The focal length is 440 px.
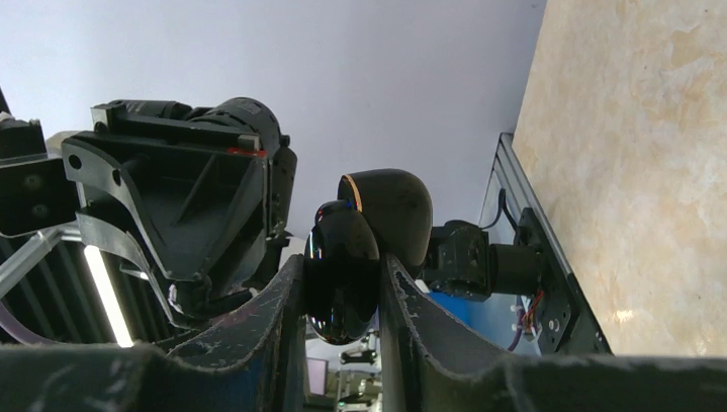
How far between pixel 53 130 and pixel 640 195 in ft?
3.189

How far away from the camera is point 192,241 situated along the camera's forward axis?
17.4cm

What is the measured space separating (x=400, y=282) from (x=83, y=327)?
11.215 feet

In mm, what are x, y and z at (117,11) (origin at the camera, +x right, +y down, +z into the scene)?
(-403, -318, 701)

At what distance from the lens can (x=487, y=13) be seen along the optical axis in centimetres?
66.5

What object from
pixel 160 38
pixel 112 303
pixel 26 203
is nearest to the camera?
pixel 26 203

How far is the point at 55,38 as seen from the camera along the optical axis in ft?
2.410

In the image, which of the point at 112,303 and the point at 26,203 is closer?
the point at 26,203

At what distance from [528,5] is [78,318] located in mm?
3194

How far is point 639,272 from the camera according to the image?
358 millimetres

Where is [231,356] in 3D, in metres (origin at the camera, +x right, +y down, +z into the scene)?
(-0.020, 0.023, 0.067)

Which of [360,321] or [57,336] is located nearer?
[360,321]

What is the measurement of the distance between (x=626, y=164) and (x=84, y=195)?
0.416m

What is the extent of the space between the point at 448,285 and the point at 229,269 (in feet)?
1.200

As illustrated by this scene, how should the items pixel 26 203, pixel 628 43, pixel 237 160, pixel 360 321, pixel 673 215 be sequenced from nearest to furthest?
pixel 360 321 → pixel 237 160 → pixel 26 203 → pixel 673 215 → pixel 628 43

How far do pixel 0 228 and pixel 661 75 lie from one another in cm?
46.3

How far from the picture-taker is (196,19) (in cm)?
70.0

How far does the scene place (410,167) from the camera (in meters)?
0.830

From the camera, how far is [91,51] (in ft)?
2.439

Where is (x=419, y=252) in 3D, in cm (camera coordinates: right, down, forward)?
(1.9, 1.6, 14.8)

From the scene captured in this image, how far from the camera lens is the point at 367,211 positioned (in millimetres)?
136

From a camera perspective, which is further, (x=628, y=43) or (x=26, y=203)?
(x=628, y=43)

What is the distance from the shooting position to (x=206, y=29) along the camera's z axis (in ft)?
2.322
